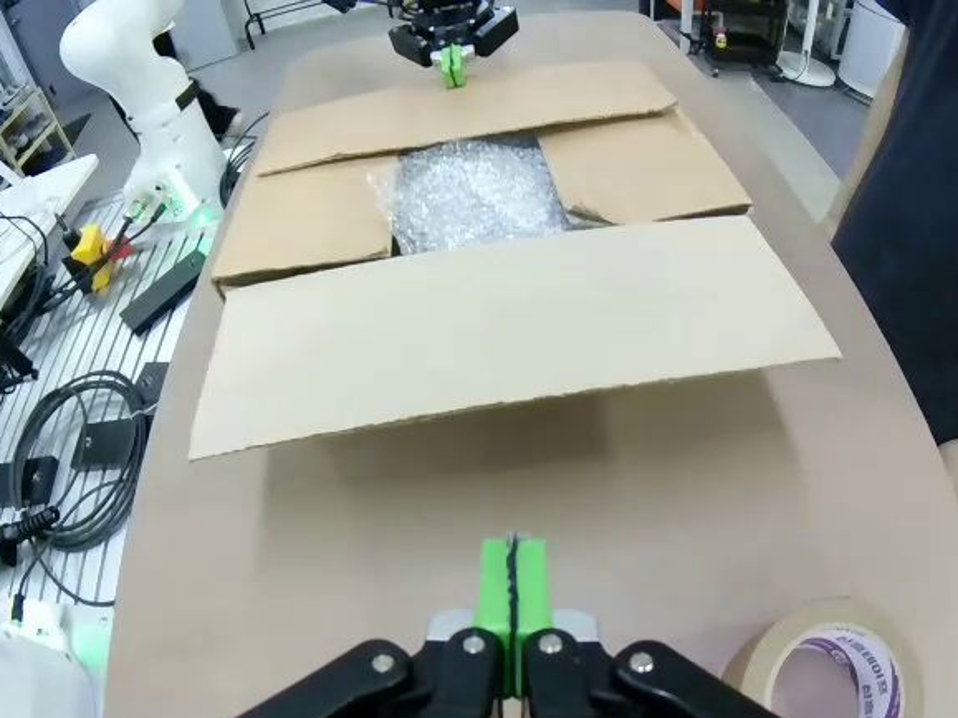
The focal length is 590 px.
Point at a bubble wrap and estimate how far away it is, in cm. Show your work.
Position in the image: (459, 194)
Edge pixels: (381, 206), (551, 180)
Span in the image = √((551 - 381)² + (206 - 180)²) = 172 px
Physical span ≈ 11.7 cm
Distance from the camera = focal length × physical span / span in the image = 590 × 11.7 / 172 = 40.1 cm
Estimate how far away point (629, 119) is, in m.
0.415
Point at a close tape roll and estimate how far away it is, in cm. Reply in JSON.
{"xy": [849, 629], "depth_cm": 24.8}
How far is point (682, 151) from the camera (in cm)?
38.3
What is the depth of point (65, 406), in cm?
65.0
